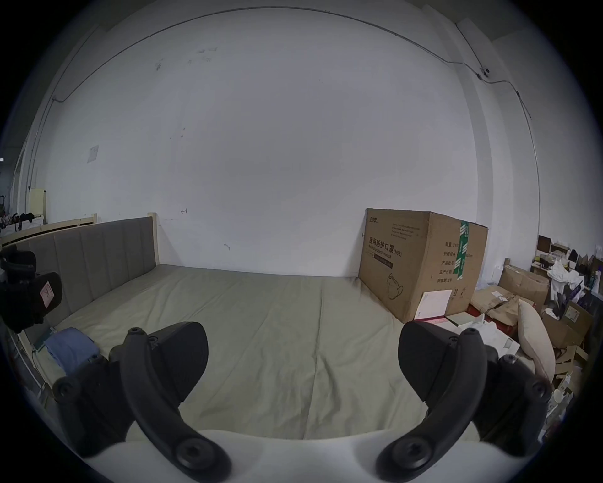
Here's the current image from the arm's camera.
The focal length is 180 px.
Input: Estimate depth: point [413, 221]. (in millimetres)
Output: Looks like 683 millimetres.
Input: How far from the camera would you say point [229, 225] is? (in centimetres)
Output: Around 109.1 centimetres.
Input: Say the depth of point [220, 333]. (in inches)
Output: 20.5 inches or so.
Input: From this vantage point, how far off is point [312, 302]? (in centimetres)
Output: Roughly 82.6 centimetres.
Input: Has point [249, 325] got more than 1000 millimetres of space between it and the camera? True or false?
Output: False
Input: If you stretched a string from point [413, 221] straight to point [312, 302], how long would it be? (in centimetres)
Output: It comes to 59.7 centimetres.
